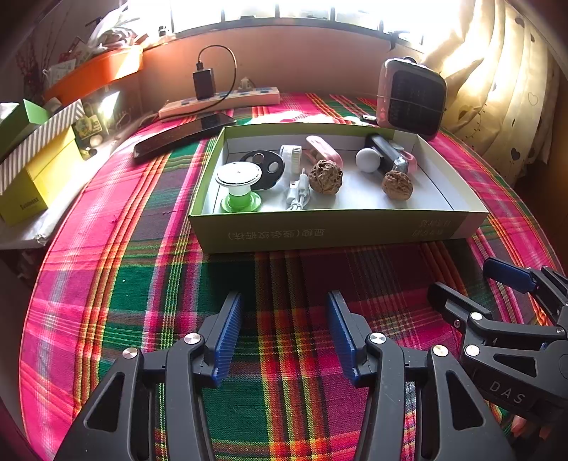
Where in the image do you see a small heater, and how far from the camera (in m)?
[412,98], 0.240 m

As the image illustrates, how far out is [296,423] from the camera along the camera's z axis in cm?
8.3

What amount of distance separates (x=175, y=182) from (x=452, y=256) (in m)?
0.278

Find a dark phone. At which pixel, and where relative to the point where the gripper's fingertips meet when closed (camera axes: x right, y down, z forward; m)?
(185, 133), offset (-0.144, -0.192, 0.138)

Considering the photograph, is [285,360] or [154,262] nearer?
[285,360]

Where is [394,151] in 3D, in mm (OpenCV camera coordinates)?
(118, -95, 197)

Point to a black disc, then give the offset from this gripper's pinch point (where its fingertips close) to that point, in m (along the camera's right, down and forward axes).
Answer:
(268,165), offset (-0.013, -0.100, 0.051)

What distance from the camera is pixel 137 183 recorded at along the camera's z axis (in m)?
0.212

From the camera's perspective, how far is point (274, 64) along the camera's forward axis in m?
0.428

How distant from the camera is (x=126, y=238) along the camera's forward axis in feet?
0.520

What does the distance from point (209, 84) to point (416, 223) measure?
0.445 meters

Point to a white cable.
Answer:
(298, 193)

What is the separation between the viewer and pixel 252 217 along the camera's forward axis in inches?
4.85

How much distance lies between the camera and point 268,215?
0.404 ft

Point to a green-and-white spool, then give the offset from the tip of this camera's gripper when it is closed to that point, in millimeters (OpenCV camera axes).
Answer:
[239,186], offset (-31, -73, 16)

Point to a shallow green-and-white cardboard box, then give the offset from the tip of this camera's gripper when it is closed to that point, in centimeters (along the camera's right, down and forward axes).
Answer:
(341,231), offset (3.8, -4.1, 0.8)

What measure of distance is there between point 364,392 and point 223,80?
0.651 meters

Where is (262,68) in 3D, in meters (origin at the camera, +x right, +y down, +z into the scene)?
(-0.054, -0.445, 0.435)

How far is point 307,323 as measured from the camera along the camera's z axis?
119 mm

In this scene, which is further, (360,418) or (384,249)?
(384,249)

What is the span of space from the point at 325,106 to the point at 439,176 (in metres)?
0.289

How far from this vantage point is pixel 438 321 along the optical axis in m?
0.114

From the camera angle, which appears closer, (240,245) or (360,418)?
(360,418)
